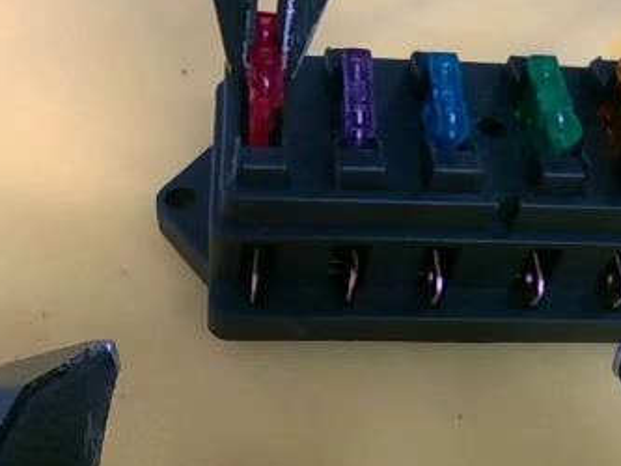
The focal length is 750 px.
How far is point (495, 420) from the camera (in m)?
0.134
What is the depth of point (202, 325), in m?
0.143
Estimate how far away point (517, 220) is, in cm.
13.2
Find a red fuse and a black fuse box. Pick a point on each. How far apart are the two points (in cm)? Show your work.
Red fuse: pixel (263, 66), depth ~ 12.3 cm
Black fuse box: pixel (485, 217), depth ~ 13.1 cm
Difference across the image ~ 4.5 cm
Depth difference = 13.1 - 12.3 = 0.8 cm
Straight-line distance = sqrt(difference across the image**2 + depth difference**2) = sqrt(4.5**2 + 0.8**2) = 4.6 cm
